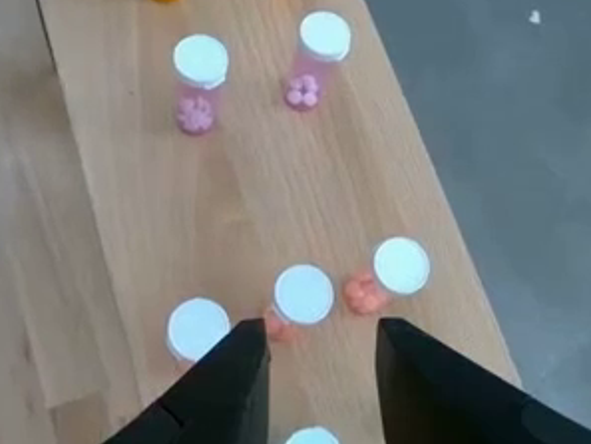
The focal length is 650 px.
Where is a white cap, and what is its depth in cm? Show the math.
Pixel: (199, 52)
Edges: (174, 61), (227, 61)
Apparent size = 227 - 174 = 53 px
Actual size ≈ 2.6 cm
Distance = focal length * actual size / apparent size = 650 * 2.6 / 53 = 31.9 cm
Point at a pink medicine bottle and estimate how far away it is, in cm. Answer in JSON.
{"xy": [323, 30], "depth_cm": 32.5}
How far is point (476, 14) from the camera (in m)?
1.690
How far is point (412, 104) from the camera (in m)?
1.570
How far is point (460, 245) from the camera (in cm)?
36.8
